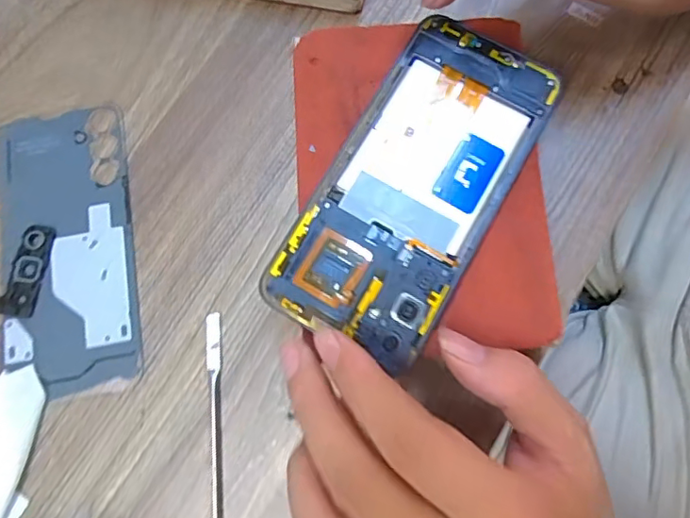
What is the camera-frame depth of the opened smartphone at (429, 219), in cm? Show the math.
Edges: (494, 40), (379, 365)
True size across the view ≈ 15.7 cm
Size in the image = √((494 − 379)² + (365 − 40)²) = 345 px
Focal length ≈ 550 px
Distance = focal length × true size / size in the image = 550 × 15.7 / 345 = 25.0 cm
